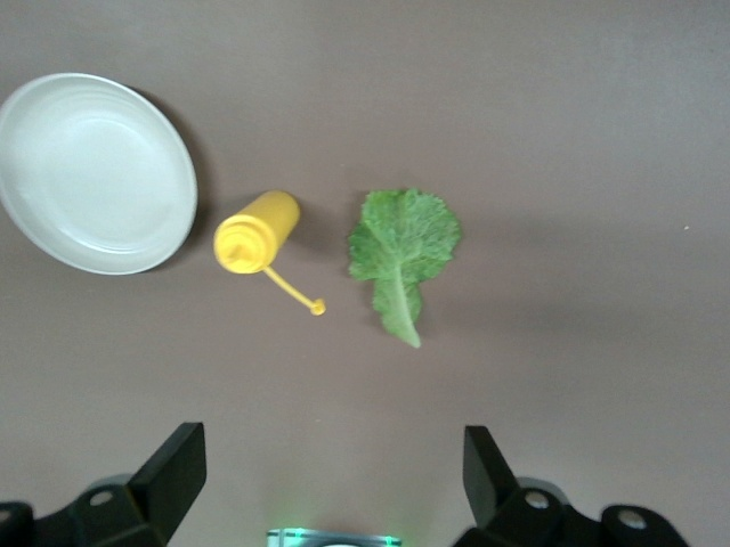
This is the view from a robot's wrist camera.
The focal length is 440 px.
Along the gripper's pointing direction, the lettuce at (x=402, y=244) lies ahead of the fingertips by 12in.
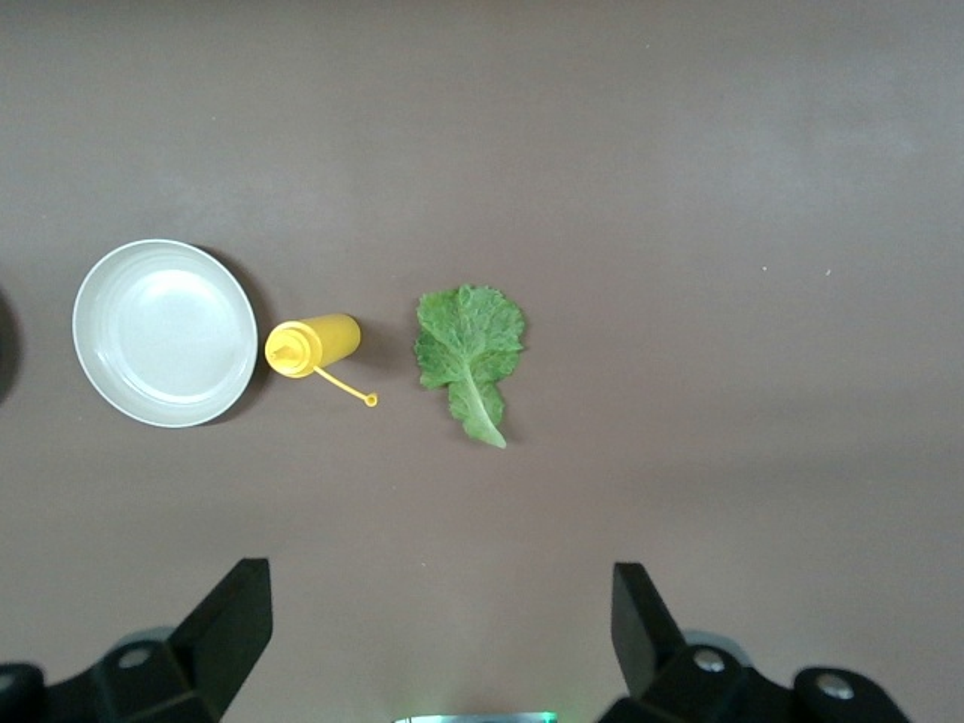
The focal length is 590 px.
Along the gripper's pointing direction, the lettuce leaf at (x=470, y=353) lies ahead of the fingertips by 17in.
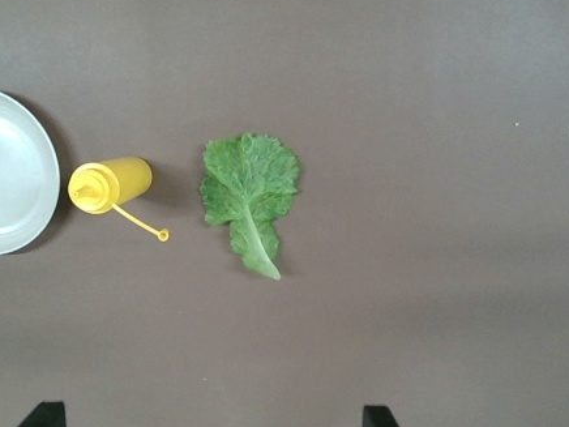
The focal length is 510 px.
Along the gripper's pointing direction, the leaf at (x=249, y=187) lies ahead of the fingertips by 17in.
